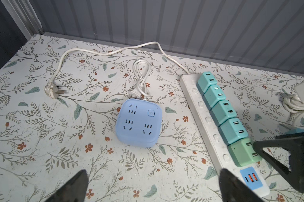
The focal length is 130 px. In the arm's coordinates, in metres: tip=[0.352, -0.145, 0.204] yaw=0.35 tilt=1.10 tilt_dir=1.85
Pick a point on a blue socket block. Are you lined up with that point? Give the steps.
Blue socket block: pixel (137, 124)
Spot straight below the gripper: (139, 194)
Gap right in the image ≈ -0.010 m
Gap up in the image ≈ 0.119 m
Image right, in the arm's axes = (cos(yaw), sin(yaw)) = (cos(0.35), sin(0.35)) = (0.939, 0.343)
Image up, in the arm's axes = (-sin(yaw), cos(yaw)) = (-0.343, 0.939)
Move = gap right × image right + gap up × image up = -0.010 × (0.939, 0.343) + 0.119 × (-0.343, 0.939) = (-0.050, 0.108) m
New position = tip + move = (0.352, -0.145) + (-0.050, 0.108) = (0.302, -0.037) m
Length of the move = √((-0.050)² + 0.108²) = 0.119 m
Lined up (within 0.02 m)? 0.119 ≥ 0.02, so no
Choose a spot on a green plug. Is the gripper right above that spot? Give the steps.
Green plug: pixel (239, 154)
Spot straight below the gripper: (139, 194)
Gap right in the image ≈ 0.188 m
Gap up in the image ≈ 0.058 m
Image right, in the arm's axes = (cos(yaw), sin(yaw)) = (cos(0.35), sin(0.35)) = (0.939, 0.343)
Image up, in the arm's axes = (-sin(yaw), cos(yaw)) = (-0.343, 0.939)
Move = gap right × image right + gap up × image up = 0.188 × (0.939, 0.343) + 0.058 × (-0.343, 0.939) = (0.157, 0.119) m
New position = tip + move = (0.352, -0.145) + (0.157, 0.119) = (0.509, -0.026) m
Length of the move = √(0.157² + 0.119²) = 0.197 m
Lined up (within 0.02 m)? 0.197 ≥ 0.02, so no
